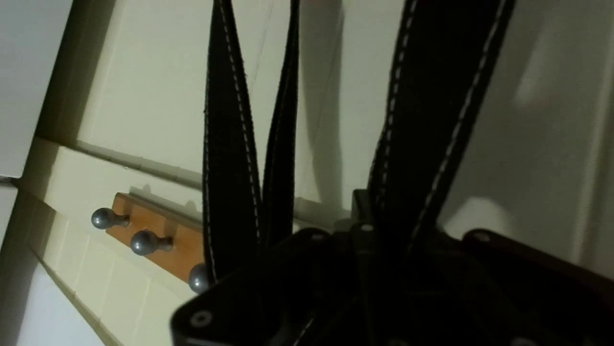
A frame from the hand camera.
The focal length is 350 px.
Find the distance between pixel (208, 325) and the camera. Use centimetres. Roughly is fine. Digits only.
8
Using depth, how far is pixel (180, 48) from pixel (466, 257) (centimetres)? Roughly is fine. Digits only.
39
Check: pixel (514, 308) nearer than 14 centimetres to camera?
Yep
